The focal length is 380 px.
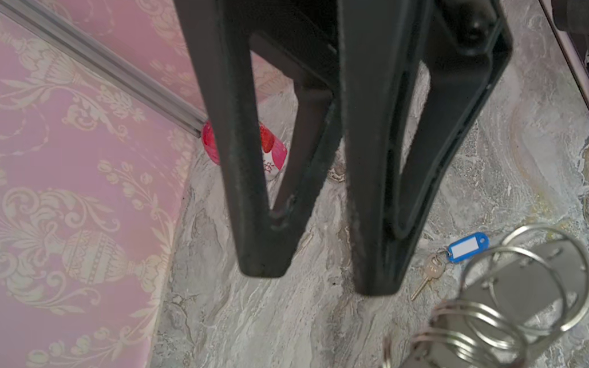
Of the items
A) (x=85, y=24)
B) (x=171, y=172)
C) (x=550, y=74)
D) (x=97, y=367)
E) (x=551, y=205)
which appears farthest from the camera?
(x=171, y=172)

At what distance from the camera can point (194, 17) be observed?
0.106m

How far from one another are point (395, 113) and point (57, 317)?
0.702 meters

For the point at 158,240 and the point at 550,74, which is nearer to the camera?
the point at 550,74

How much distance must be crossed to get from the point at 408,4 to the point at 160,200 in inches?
32.26

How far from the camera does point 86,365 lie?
663mm

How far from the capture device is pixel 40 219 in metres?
0.682

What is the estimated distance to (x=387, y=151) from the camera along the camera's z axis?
0.077 meters

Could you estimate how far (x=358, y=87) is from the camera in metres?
0.075

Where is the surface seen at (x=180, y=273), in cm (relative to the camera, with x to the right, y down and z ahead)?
(-18.4, 14.3, 74.0)

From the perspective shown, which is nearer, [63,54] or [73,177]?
[73,177]

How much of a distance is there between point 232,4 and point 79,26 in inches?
31.36

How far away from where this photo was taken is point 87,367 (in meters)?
0.665

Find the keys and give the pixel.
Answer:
(466,246)

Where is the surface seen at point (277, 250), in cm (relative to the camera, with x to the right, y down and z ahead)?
(-0.3, 1.7, 11.2)

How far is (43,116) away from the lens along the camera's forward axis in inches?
28.86

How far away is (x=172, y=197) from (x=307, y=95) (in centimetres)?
76.1

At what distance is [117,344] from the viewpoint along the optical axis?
27.64 inches
